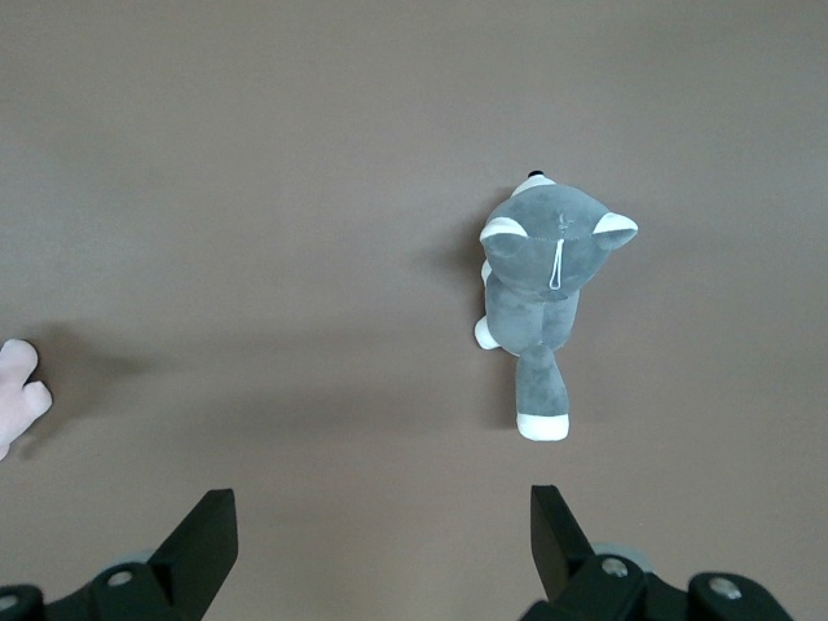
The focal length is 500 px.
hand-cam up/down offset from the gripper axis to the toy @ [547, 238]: 9.2 cm up
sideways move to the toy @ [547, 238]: 12.9 cm right
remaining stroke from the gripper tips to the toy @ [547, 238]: 28.9 cm
